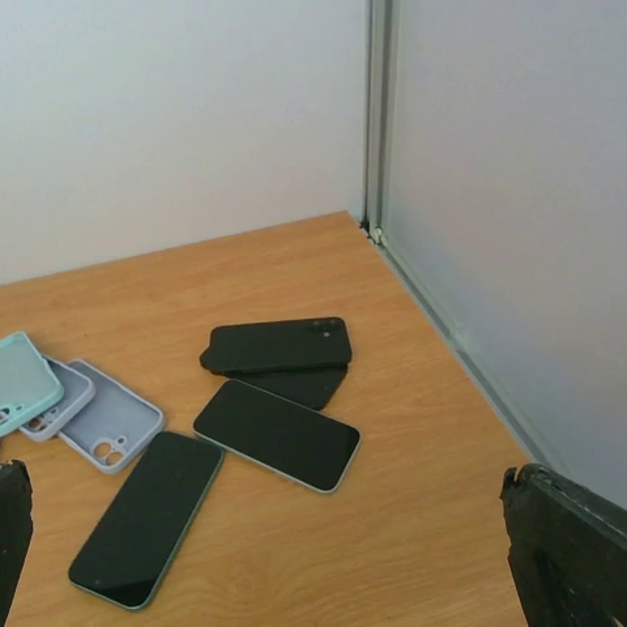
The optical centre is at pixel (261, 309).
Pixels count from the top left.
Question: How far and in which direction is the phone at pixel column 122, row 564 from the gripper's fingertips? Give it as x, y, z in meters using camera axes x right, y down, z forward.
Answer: -0.106, 0.159, 0.291

